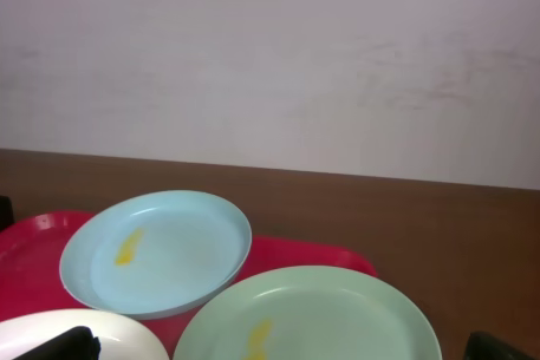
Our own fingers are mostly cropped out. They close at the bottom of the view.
The blue plate at (x=154, y=256): nearer than 20 cm to the end effector's fingertips? No.
What's the remaining forward stroke to the mint green plate at (x=308, y=346)? In centimetres, please. Estimated 15.5 cm.
how far left-right is the mint green plate at (x=308, y=346) relative to the hand
In centimetres, please. 2.3 cm right or so.
